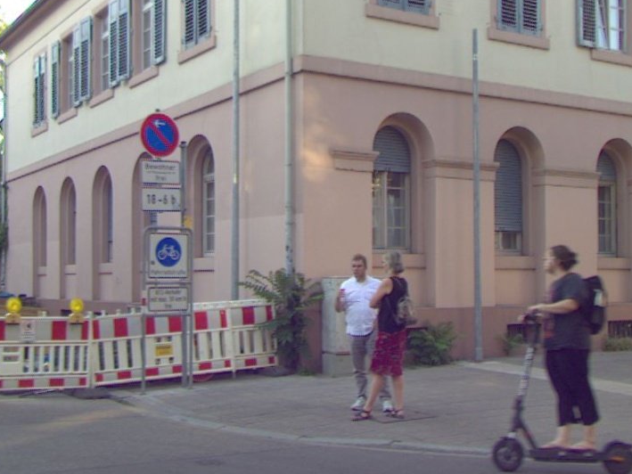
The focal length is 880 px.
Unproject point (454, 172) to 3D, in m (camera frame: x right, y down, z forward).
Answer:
(2.29, -1.04, 15.08)

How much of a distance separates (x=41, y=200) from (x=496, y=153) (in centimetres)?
1407

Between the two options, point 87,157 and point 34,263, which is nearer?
point 87,157

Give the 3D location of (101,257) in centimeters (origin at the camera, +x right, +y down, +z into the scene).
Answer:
(-509, 46, 2038)

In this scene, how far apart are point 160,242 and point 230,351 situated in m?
2.14

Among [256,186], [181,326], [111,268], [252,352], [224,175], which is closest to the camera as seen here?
[181,326]

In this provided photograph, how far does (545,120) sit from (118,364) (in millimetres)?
9001

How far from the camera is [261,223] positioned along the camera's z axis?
46.1 feet

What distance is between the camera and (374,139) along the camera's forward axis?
48.1ft

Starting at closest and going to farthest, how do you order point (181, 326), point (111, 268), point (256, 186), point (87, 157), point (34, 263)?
point (181, 326) < point (256, 186) < point (111, 268) < point (87, 157) < point (34, 263)

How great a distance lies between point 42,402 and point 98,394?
31.5 inches

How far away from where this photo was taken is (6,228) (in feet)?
87.2

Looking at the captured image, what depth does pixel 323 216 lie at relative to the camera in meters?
13.5

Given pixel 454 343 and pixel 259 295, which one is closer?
pixel 259 295

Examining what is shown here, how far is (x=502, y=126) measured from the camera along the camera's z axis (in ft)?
53.1

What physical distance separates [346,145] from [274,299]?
2.54m

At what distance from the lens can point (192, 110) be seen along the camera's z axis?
16199mm

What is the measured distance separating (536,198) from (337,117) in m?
4.63

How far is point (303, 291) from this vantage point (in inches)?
522

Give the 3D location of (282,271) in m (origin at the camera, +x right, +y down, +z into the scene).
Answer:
(-0.53, 0.50, 13.26)

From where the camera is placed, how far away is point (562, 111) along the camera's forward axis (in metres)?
16.7

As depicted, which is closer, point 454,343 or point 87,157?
point 454,343

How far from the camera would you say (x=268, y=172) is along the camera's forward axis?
13924 millimetres
